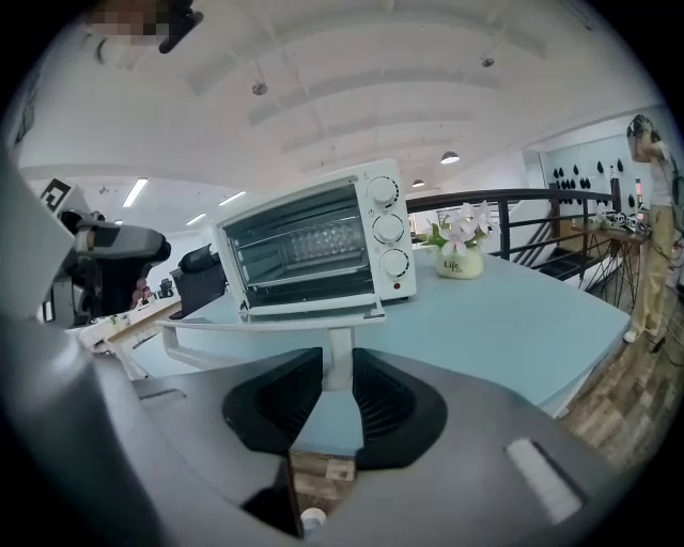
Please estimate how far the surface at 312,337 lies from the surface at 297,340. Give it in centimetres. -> 2.8
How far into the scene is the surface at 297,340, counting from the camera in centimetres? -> 27.2
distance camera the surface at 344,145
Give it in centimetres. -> 387.8
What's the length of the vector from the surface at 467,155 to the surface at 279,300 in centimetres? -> 592.0
